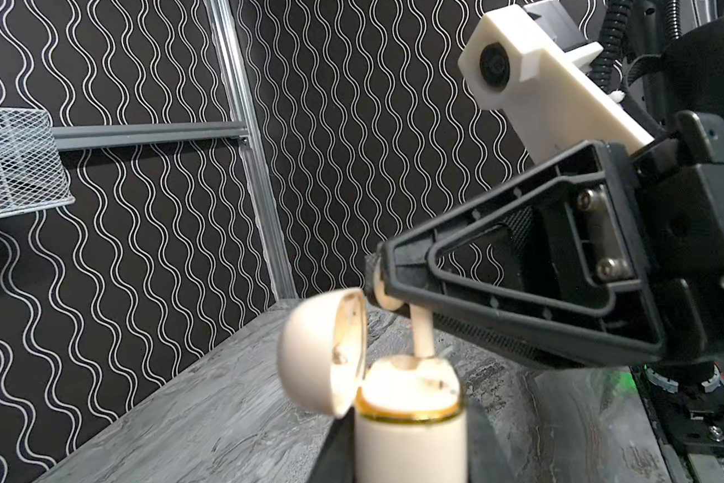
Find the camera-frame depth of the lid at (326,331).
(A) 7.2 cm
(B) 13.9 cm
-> A
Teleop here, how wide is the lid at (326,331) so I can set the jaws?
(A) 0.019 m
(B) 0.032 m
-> A
